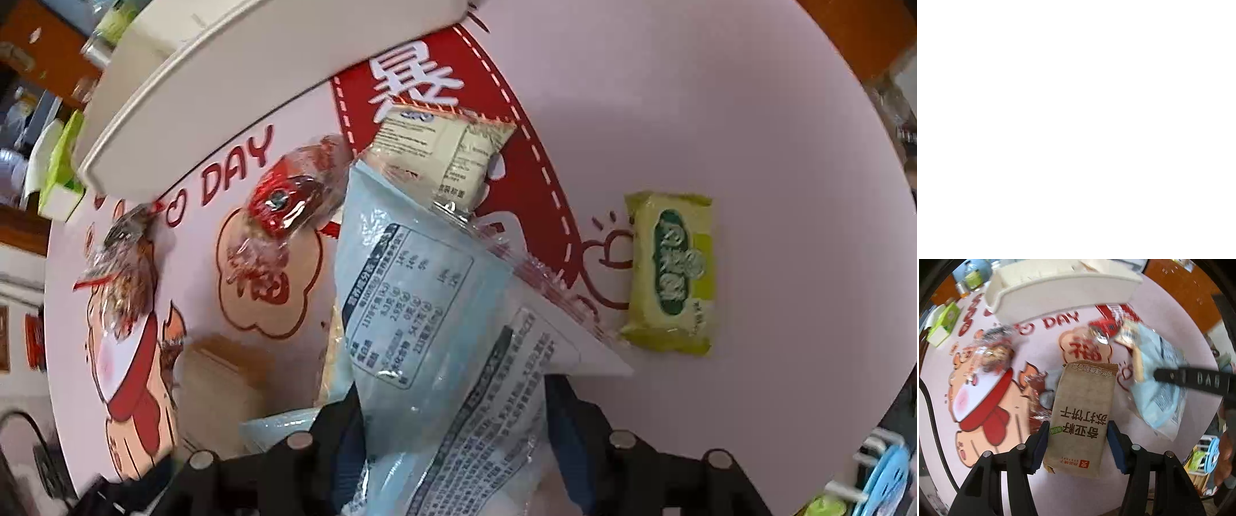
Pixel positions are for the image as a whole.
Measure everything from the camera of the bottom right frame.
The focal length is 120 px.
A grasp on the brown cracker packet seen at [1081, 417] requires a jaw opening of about 5.3 cm.
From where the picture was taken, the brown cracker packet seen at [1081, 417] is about 11.0 cm away.
